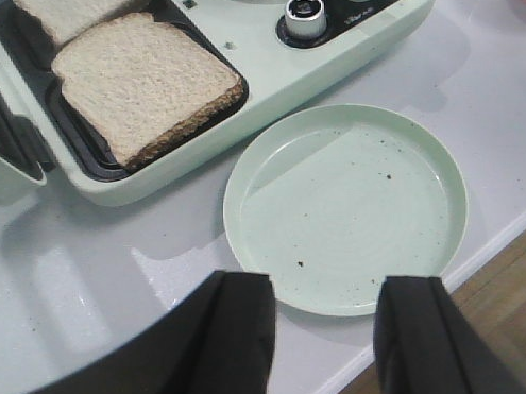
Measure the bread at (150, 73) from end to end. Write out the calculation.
Physical size ≈ 10.2 cm
Edges: (87, 119), (194, 42)
Size in the image = √((194 − 87)² + (119 − 42)²) = 132 px
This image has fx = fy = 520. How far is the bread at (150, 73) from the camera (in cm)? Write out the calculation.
Depth = focal length × physical size ÷ size in the image = 520 × 10.2 ÷ 132 = 40.2 cm
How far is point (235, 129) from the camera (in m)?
0.403
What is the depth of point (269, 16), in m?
0.448
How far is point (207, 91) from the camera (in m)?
0.387
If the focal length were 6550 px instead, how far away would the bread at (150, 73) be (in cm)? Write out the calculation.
Depth = focal length × physical size ÷ size in the image = 6550 × 10.2 ÷ 132 = 506.1 cm
